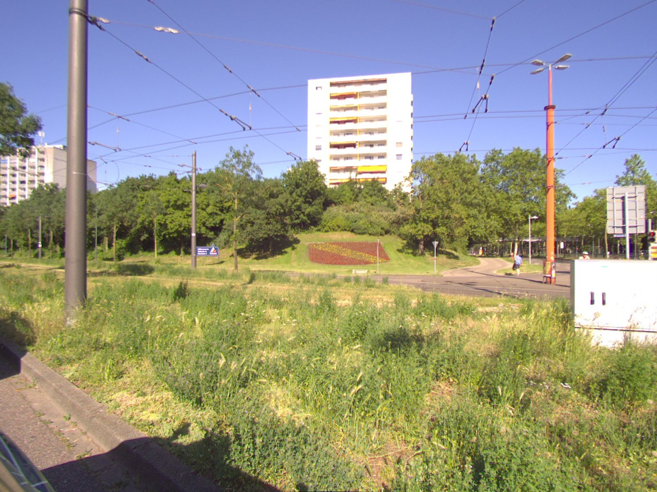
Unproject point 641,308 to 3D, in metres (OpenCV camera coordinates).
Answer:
(4.82, 0.93, 6.28)

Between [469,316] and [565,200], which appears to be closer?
[469,316]

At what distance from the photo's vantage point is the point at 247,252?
5086cm

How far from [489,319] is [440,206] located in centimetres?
3648

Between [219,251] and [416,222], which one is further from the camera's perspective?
[219,251]

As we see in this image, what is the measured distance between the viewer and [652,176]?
5288cm

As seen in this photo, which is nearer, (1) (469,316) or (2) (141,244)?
(1) (469,316)

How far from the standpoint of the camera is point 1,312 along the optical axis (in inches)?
310

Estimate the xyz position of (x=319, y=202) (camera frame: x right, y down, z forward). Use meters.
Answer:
(-1.22, -5.55, 53.52)

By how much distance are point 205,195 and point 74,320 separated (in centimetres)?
5244

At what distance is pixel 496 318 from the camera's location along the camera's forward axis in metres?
8.74

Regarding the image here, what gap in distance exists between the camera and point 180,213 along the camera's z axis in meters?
52.8

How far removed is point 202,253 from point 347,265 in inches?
639

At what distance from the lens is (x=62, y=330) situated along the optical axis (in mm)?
6655

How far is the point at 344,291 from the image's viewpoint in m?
16.6

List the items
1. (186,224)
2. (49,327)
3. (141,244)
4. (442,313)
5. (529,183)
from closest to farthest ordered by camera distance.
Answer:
(49,327), (442,313), (186,224), (141,244), (529,183)

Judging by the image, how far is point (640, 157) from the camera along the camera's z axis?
5353cm

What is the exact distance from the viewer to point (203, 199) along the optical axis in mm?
54863

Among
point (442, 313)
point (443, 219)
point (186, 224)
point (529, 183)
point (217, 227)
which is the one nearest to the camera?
point (442, 313)

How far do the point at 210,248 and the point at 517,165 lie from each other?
2126 inches

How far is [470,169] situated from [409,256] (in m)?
34.9

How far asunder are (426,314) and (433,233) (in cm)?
4575

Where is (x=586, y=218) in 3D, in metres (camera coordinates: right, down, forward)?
(42.33, -4.36, 67.03)
